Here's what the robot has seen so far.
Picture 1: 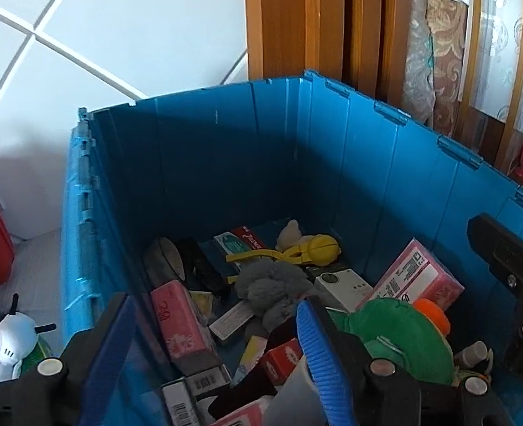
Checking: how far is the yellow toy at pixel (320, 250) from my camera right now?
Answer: 54.0cm
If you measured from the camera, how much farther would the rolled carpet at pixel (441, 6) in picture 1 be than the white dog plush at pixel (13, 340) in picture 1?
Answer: 46.9cm
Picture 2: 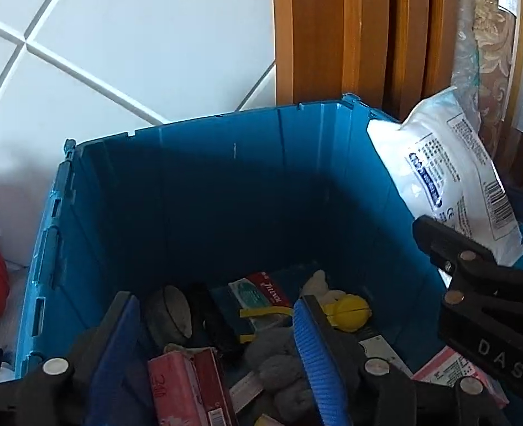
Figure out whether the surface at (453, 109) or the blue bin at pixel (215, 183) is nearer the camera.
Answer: the surface at (453, 109)
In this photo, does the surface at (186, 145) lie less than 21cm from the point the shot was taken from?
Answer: no
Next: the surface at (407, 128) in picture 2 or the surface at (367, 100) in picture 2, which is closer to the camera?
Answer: the surface at (407, 128) in picture 2
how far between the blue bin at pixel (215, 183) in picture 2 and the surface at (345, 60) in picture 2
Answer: 35.0cm
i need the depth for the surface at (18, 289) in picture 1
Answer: 50.4cm
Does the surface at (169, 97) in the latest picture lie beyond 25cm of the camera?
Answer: yes
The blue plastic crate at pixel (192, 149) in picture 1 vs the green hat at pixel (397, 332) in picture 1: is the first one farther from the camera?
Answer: yes
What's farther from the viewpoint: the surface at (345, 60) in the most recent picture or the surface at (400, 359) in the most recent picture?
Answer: the surface at (345, 60) in the most recent picture
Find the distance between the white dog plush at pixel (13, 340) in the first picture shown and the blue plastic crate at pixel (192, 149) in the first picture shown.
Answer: 40.0cm
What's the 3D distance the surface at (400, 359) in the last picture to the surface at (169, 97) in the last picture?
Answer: 56.3cm
